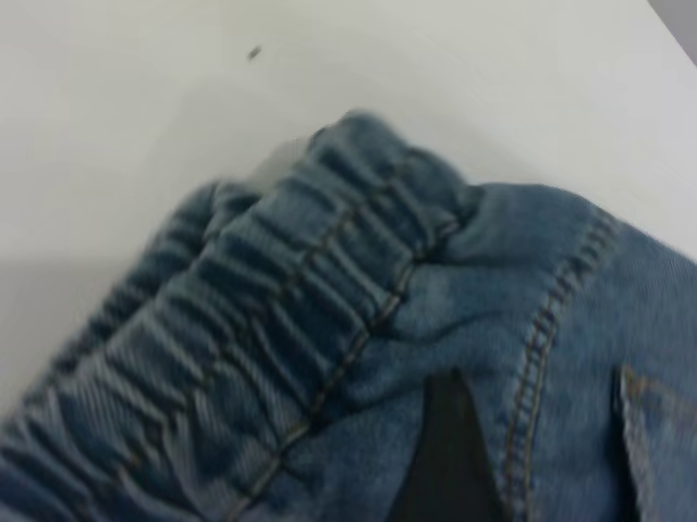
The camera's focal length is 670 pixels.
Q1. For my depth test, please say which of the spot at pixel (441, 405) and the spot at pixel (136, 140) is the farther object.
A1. the spot at pixel (136, 140)

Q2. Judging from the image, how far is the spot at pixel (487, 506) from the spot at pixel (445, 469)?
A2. 9 millimeters

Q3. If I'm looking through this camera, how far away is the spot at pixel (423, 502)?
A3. 86 millimeters

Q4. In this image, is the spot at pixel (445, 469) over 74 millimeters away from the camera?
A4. yes

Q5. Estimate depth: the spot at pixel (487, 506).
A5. 85 millimeters

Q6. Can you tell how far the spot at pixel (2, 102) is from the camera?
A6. 147 millimeters

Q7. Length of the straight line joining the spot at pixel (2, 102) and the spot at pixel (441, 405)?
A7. 114 millimeters

